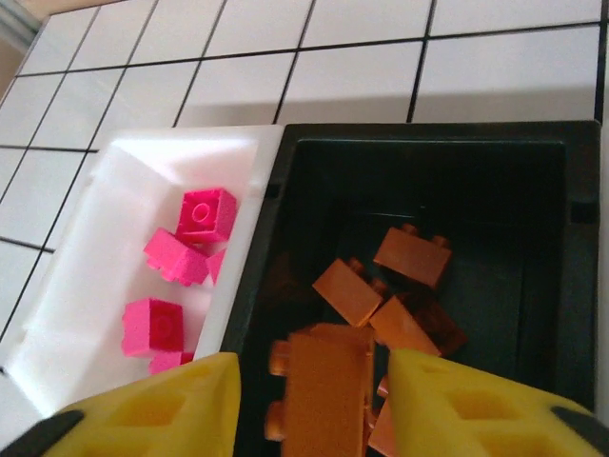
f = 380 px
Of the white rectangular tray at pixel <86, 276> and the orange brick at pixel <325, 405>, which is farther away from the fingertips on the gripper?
The white rectangular tray.
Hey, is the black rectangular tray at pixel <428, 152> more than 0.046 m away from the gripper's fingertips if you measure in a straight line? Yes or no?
Yes.
